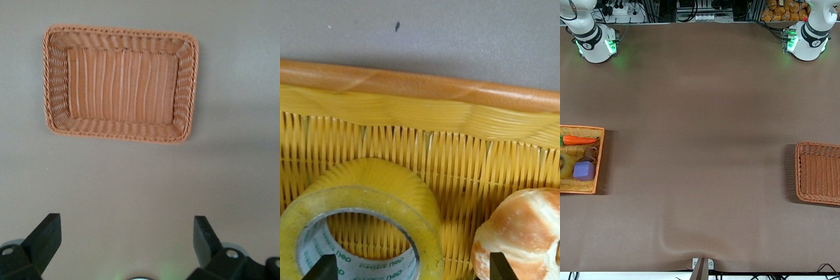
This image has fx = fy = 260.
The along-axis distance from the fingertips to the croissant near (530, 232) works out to 0.8 cm.
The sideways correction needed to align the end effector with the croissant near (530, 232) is 7.6 cm right.
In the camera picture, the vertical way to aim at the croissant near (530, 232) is up.
